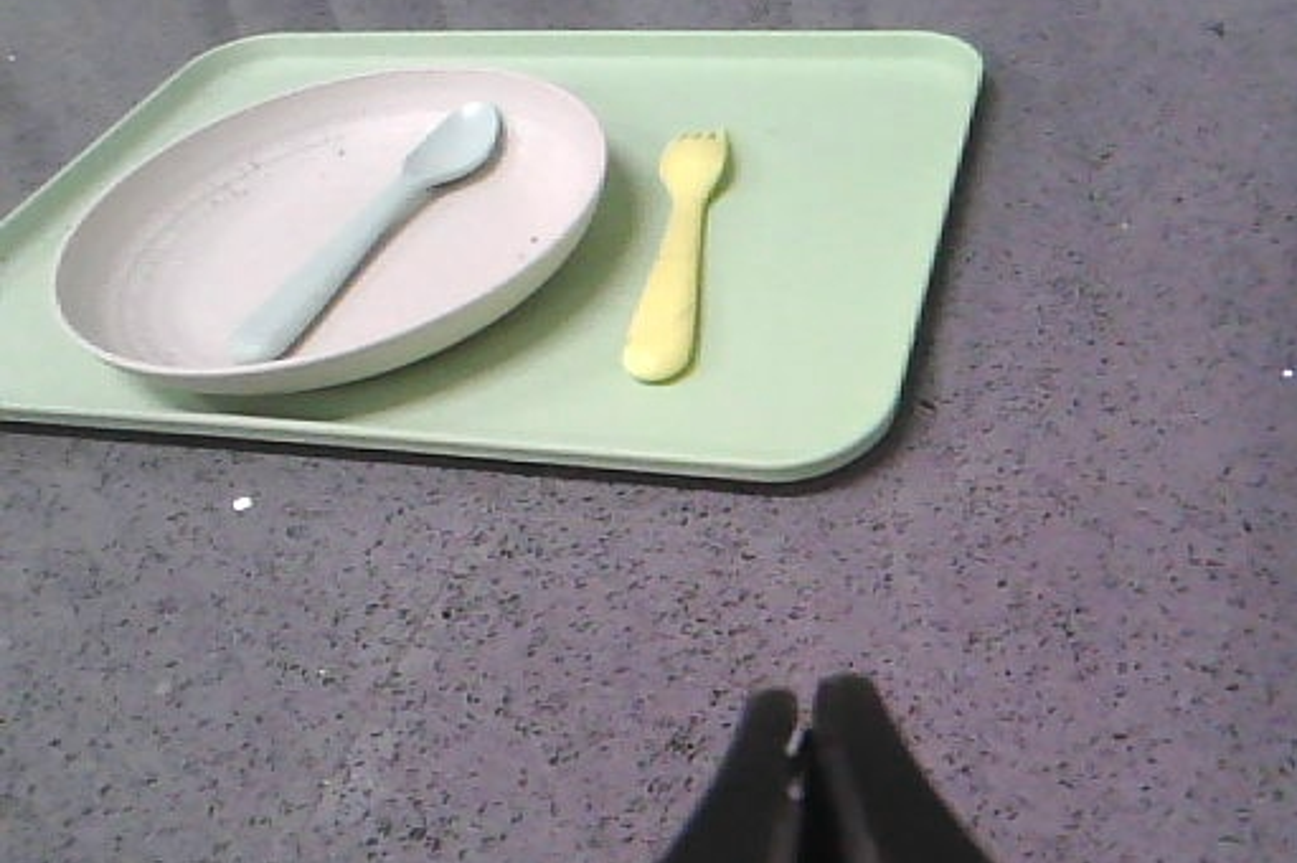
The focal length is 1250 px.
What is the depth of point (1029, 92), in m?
0.511
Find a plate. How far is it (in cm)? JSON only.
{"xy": [199, 232], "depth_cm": 48.6}
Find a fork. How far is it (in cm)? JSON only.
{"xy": [656, 354], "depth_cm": 40.2}
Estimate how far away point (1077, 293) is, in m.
0.411
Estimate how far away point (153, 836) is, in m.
0.299
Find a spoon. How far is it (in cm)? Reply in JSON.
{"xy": [460, 143], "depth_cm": 50.2}
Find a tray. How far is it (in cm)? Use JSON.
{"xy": [849, 123], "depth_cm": 50.5}
